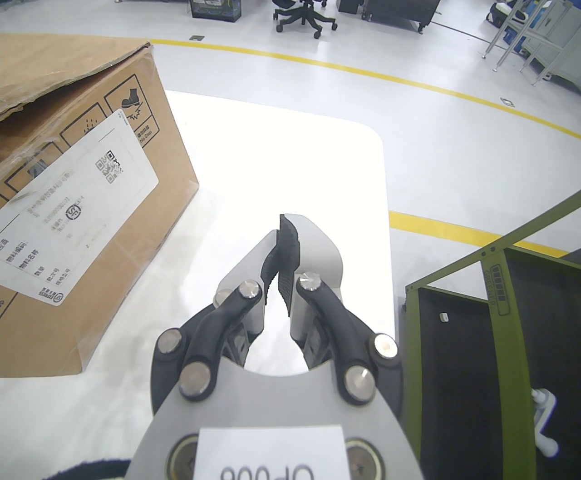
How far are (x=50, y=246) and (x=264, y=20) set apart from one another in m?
2.93

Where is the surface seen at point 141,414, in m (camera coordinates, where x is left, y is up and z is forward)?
(0.122, -0.158, 0.180)

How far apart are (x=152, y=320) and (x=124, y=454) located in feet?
0.36

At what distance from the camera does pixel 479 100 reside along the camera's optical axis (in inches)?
65.66

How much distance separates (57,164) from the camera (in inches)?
4.87

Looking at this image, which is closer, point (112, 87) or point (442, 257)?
point (112, 87)

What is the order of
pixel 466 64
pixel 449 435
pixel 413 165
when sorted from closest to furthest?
pixel 449 435
pixel 413 165
pixel 466 64

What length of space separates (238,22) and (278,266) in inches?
112.88

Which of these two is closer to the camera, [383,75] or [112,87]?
[112,87]

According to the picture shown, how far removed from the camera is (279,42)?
185.9cm

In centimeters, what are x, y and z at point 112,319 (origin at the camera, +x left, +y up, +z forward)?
(16.9, -8.6, 21.2)

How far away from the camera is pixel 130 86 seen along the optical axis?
0.15m

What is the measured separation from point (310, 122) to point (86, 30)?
2978 millimetres

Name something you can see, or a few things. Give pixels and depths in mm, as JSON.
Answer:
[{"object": "green-framed cart", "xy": [476, 318], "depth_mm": 711}, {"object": "box", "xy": [68, 182], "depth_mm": 134}]

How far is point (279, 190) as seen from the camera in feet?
0.99

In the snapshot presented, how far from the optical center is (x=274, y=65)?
165.0 cm

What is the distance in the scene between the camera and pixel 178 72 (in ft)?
5.02

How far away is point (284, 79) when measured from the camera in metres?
1.56
